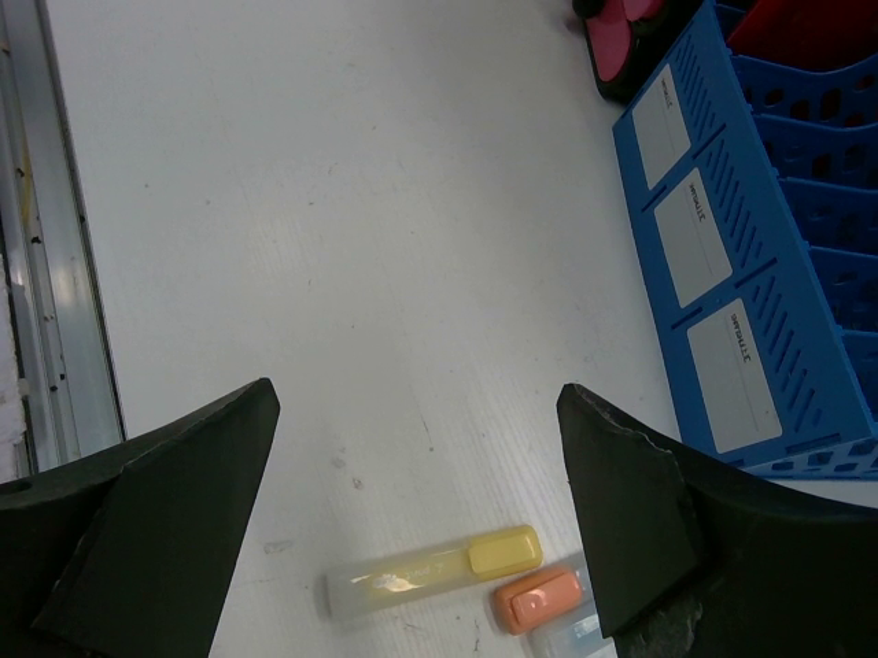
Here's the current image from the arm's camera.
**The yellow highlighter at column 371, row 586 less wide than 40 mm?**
yep

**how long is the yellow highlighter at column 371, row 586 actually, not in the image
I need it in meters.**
0.116 m

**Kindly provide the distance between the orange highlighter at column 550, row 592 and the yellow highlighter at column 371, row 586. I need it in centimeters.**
9.6 cm

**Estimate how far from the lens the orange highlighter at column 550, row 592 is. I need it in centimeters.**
28.5 cm

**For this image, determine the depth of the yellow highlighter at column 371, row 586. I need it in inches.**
11.0 in

